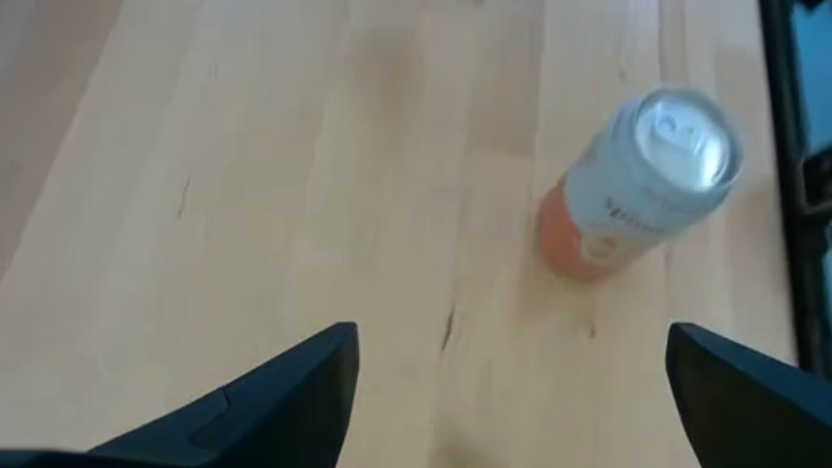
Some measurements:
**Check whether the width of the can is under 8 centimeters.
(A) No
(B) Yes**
B

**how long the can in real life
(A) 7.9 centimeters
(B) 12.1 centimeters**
B

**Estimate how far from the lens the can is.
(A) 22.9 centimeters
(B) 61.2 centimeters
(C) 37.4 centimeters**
A

